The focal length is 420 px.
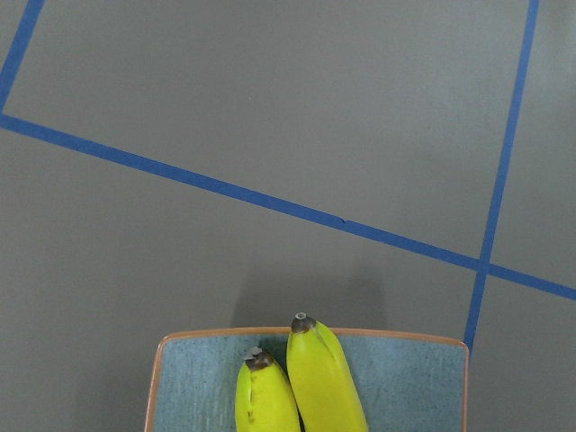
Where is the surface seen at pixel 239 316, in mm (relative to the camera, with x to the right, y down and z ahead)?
(-37, 76, 321)

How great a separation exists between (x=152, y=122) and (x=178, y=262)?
0.354 ft

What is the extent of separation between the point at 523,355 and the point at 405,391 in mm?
152

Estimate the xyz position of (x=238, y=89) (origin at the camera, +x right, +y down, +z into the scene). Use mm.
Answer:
(-40, -103, 334)

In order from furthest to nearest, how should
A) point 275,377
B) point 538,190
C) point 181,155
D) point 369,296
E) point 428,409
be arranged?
point 538,190, point 369,296, point 181,155, point 428,409, point 275,377

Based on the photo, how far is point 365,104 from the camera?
35.7 cm

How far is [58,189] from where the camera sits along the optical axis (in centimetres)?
30.1

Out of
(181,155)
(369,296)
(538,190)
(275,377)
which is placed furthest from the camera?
(538,190)

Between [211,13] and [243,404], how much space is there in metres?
0.290

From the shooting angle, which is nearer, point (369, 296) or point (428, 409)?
point (428, 409)

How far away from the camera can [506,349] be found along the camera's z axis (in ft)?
1.211

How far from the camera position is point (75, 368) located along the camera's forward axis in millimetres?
294

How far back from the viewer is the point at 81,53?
31.1 centimetres

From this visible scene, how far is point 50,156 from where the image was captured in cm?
30.1

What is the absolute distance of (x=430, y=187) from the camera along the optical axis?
36.5cm

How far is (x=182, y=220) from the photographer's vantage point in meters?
0.317

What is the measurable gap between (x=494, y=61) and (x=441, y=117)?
0.081 metres

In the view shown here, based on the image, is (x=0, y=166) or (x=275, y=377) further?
(x=0, y=166)

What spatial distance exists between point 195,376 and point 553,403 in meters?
0.326

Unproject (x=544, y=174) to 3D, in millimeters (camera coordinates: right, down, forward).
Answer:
(241, -41, 392)

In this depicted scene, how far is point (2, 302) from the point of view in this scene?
288 millimetres

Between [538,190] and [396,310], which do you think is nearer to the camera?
[396,310]

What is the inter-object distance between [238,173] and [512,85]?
27.3cm
